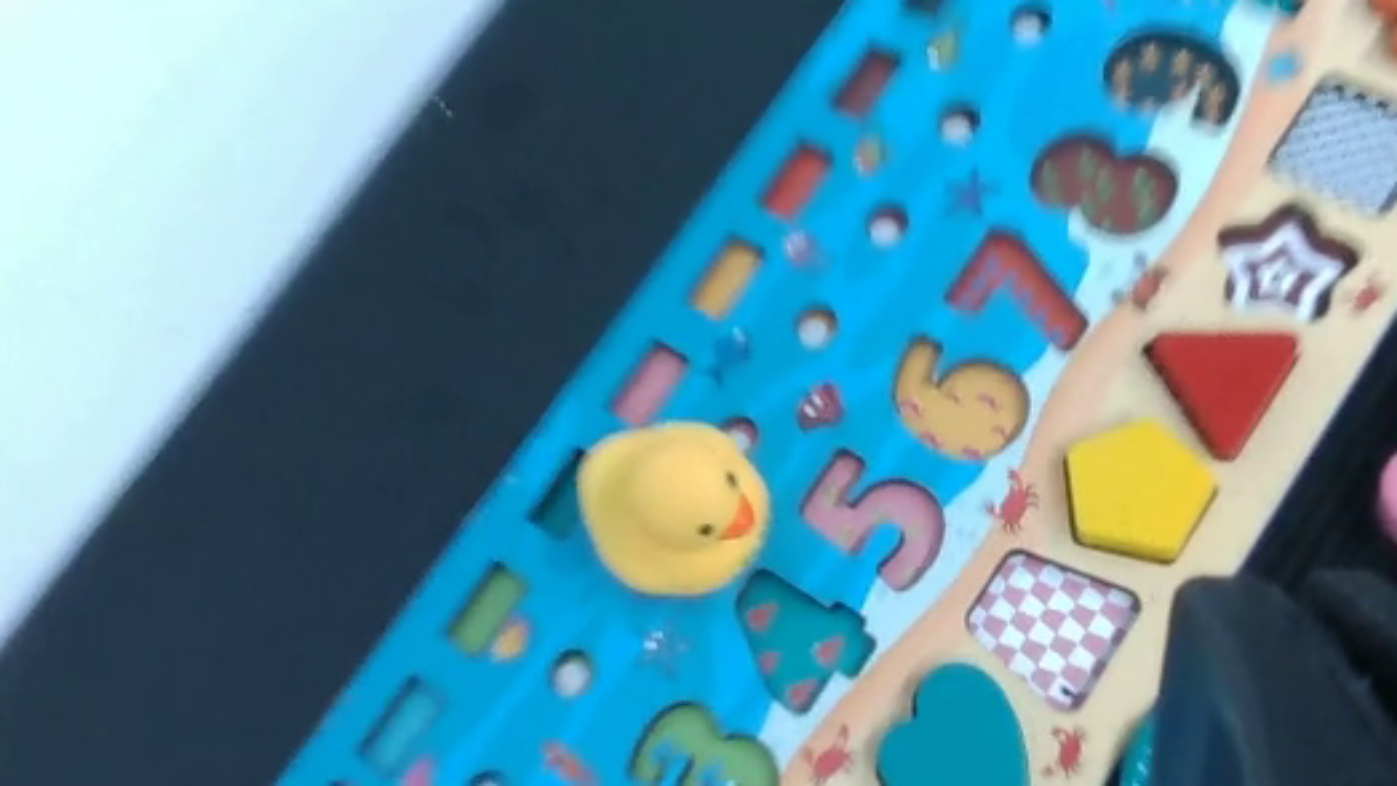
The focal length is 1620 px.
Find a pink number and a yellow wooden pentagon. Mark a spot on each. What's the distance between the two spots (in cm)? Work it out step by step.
Pink number: at (904, 506), depth ~ 40.7 cm
Yellow wooden pentagon: at (1139, 487), depth ~ 38.9 cm
Gap in the image plane ~ 5.4 cm
Depth gap = 40.7 - 38.9 = 1.8 cm
Straight-line distance = sqrt(gap in the image plane**2 + depth gap**2) = sqrt(5.4**2 + 1.8**2) = 5.7 cm
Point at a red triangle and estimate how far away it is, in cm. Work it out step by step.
Location: (1224, 380)
Edge pixels: (1222, 332), (1222, 458)
Size in pixels = 458 - 332 = 126 px
True size ~ 3.2 cm
Depth = focal length * true size / size in pixels = 1620 * 3.2 / 126 = 41.1 cm
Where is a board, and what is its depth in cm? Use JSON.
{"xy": [1109, 175], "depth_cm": 43.7}
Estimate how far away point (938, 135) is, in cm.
46.0
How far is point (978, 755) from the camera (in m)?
0.371
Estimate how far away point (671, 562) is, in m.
0.399
